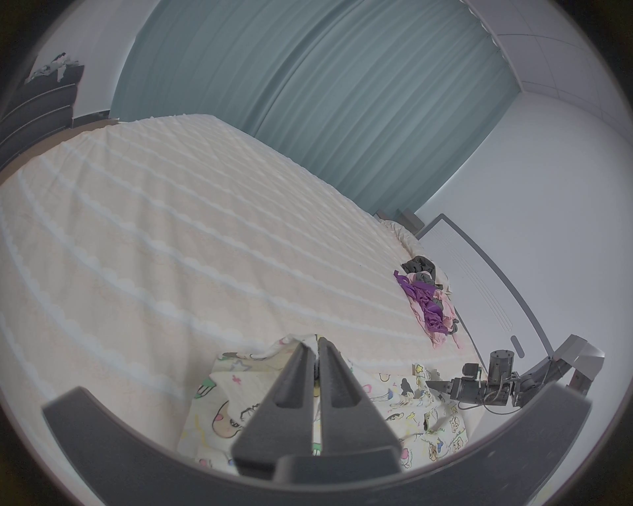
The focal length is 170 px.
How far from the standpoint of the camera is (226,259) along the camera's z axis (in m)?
0.25

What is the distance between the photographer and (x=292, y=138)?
1156mm

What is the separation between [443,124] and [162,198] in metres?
2.00

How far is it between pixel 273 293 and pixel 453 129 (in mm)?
2030

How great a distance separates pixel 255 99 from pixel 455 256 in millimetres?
1968

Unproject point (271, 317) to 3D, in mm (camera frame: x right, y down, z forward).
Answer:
(-64, 92, 233)

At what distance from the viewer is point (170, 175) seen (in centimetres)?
28.1

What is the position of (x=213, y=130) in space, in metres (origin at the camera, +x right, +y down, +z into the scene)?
(-0.473, -0.569, 0.616)

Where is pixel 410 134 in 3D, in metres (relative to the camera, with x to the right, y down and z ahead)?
(0.818, -1.021, 1.176)

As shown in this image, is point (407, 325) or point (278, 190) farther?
point (278, 190)

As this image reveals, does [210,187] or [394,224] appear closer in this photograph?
[210,187]

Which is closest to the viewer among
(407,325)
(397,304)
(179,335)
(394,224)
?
(179,335)

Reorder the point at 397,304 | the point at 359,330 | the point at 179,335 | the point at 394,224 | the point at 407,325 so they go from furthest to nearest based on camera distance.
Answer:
1. the point at 394,224
2. the point at 397,304
3. the point at 407,325
4. the point at 359,330
5. the point at 179,335

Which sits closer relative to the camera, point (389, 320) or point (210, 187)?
point (210, 187)

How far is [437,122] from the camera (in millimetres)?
1093

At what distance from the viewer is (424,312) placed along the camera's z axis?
1.812 feet

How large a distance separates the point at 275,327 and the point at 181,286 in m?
0.14

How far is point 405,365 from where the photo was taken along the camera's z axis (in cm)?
32.7

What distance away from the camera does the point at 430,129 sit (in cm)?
113.9

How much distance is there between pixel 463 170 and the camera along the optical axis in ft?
4.35

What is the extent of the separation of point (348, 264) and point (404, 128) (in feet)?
4.60

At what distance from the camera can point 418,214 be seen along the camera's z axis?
1.70 metres

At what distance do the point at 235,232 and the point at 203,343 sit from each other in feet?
0.67
